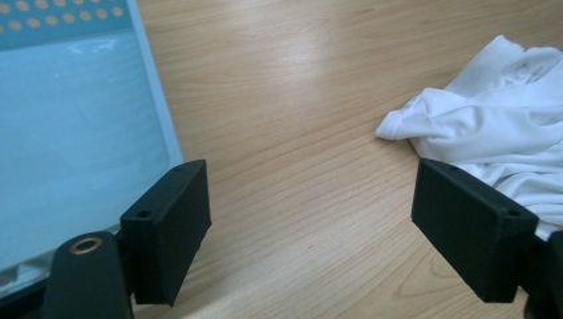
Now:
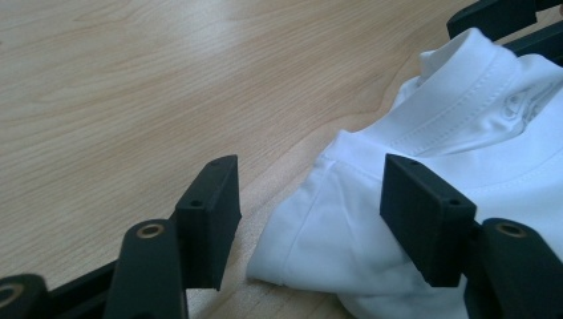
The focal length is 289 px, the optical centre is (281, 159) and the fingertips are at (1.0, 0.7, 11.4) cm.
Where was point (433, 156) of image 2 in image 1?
[473, 95]
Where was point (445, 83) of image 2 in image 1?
[480, 59]
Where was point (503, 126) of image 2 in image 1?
[512, 83]
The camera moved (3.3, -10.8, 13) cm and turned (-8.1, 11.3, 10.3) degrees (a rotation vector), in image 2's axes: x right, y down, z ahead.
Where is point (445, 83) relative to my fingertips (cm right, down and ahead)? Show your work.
In image 1: (480, 59)
Lens distortion: small
With the camera's turn undone = (480, 59) rotated by (8.1, -11.3, -10.3) degrees = (392, -5)
Parallax in y = -5 - 83 = -88 px
Pixels from centre = -5 - 159 = -164 px
Depth = (focal length * move down - pixels from centre * move ahead) / parallax = (289 * (-10.8) - (-164) * 13) / (-88) = (-3121.2 - (-2132)) / (-88) = -989.2 / (-88) = 11.2 cm
Right of the camera = (x - centre x) * depth / focal length = (445 - 281) * 11.2 / 289 = 6.4 cm
Down from the camera = (y - centre y) * depth / focal length = (83 - 159) * 11.2 / 289 = -2.9 cm
Offset = (right, down, depth) - fingertips = (6.4, -2.9, 11.2) - (1.0, 0.7, 11.4) = (5.4, -3.6, -0.2) cm
Between the fingers? no
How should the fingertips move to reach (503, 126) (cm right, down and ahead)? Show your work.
In image 1: (512, 83)
Lens distortion: small
With the camera's turn undone = (512, 83) rotated by (8.1, -11.3, -10.3) degrees = (421, 16)
Parallax in y = 16 - 126 = -110 px
Pixels from centre = 16 - 159 = -143 px
Depth = (focal length * move down - pixels from centre * move ahead) / parallax = (289 * (-10.8) - (-143) * 13) / (-110) = (-3121.2 - (-1859)) / (-110) = -1262.2 / (-110) = 11.5 cm
Right of the camera = (x - centre x) * depth / focal length = (503 - 281) * 11.5 / 289 = 8.8 cm
Down from the camera = (y - centre y) * depth / focal length = (126 - 159) * 11.5 / 289 = -1.3 cm
Offset = (right, down, depth) - fingertips = (8.8, -1.3, 11.5) - (1.0, 0.7, 11.4) = (7.8, -2.0, 0.1) cm
Between the fingers? no
